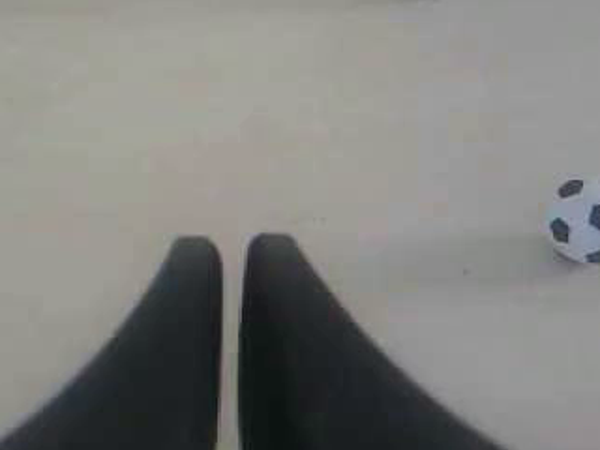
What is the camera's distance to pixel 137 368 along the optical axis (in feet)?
0.273

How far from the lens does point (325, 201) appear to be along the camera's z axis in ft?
1.413

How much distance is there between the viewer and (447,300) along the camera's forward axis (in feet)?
1.256

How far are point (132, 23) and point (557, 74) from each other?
0.257m

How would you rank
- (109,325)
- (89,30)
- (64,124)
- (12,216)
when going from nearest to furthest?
(109,325) < (12,216) < (64,124) < (89,30)

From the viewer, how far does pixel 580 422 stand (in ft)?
1.111

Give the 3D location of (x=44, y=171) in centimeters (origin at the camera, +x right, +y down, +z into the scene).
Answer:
(-12.6, -2.6, 44.8)

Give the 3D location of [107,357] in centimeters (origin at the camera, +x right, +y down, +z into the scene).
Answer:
(-1.8, 1.2, 8.6)

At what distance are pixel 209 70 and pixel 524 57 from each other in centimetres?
17.9

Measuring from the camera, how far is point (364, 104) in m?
0.493

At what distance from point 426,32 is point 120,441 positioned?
0.505 metres

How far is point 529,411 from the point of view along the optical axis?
0.342 metres

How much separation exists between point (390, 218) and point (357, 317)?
6.2cm

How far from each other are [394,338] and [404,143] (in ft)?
0.422

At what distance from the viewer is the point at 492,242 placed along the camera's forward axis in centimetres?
40.8

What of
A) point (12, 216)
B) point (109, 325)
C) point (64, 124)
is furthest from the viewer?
point (64, 124)

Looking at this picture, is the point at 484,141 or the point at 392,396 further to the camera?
the point at 484,141

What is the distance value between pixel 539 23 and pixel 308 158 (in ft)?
0.636

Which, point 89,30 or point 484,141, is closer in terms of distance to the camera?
point 484,141

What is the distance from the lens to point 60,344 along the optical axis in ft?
1.198

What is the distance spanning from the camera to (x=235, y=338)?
11.4 centimetres

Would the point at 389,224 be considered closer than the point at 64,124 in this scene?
Yes

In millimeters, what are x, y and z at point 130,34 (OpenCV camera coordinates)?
(-105, -117, 556)
